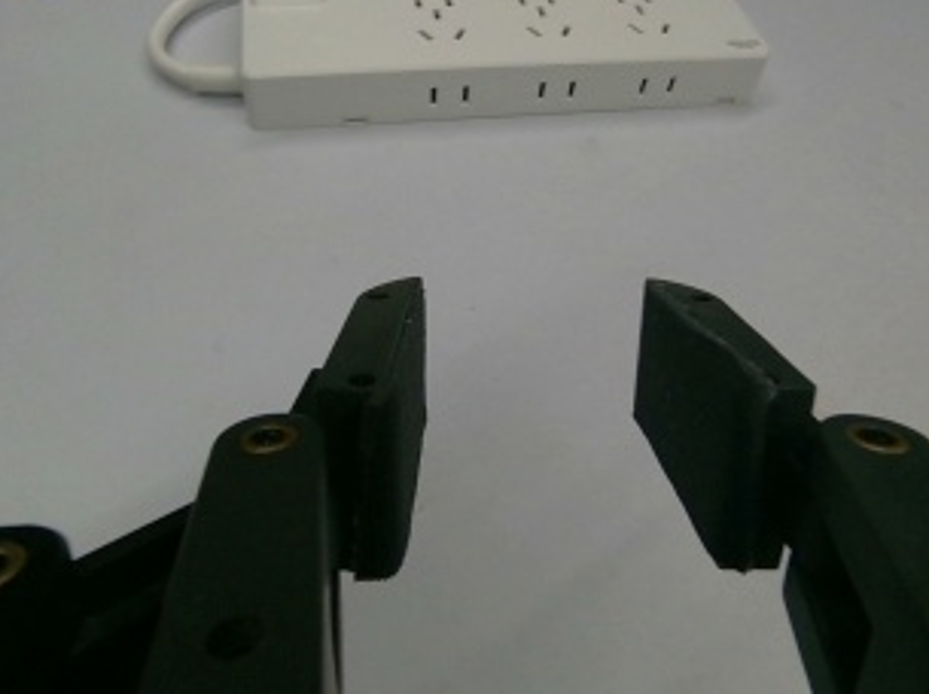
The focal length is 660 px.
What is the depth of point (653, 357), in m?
0.108
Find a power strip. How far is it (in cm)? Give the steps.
Pixel: (382, 44)
Opposite edges: (242, 45), (762, 45)
Size in pixels = 762 - 242 = 520 px
Real size ≈ 20.8 cm
Distance from the camera = focal length * real size / size in pixels = 660 * 20.8 / 520 = 26.4 cm
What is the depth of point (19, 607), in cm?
5.5
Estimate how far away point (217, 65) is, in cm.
25.7
